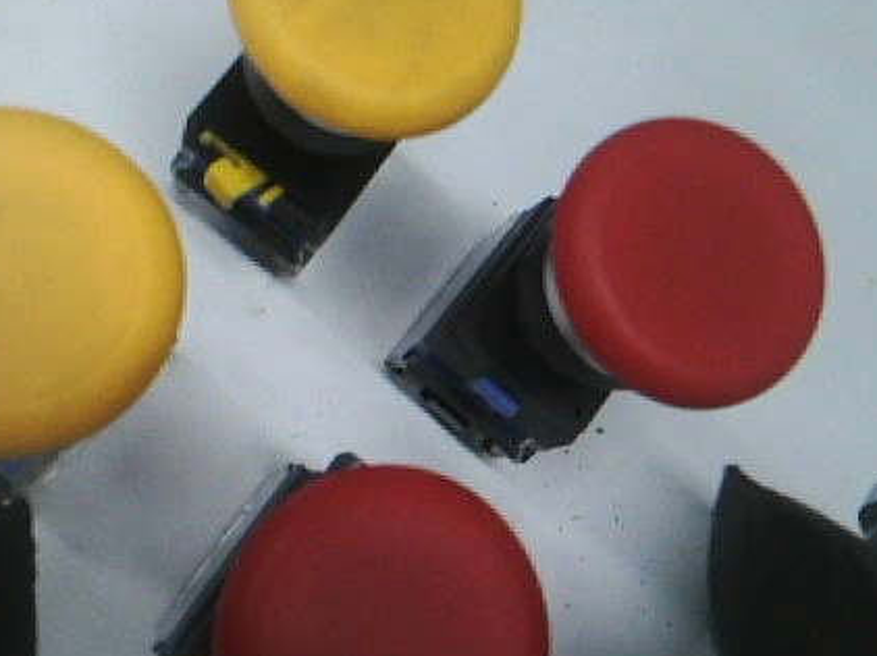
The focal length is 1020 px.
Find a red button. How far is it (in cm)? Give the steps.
Location: (381, 650)
Endpoints: (215, 648), (547, 648)
Size in pixels = 547 - 215 = 332 px
Physical size ≈ 3.8 cm
Depth = focal length × physical size / size in pixels = 1020 × 3.8 / 332 = 11.7 cm
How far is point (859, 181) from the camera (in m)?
0.23
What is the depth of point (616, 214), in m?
0.13
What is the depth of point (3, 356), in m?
0.11
